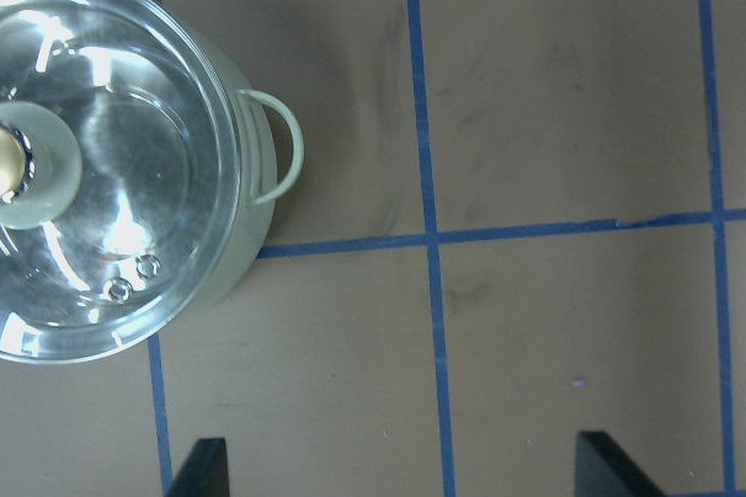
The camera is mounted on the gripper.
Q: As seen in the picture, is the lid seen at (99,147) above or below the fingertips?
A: above
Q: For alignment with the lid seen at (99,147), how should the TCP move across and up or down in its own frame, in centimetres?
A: 18.0 centimetres to the left, then 9.7 centimetres up
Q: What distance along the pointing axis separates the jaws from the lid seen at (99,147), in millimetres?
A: 222 millimetres
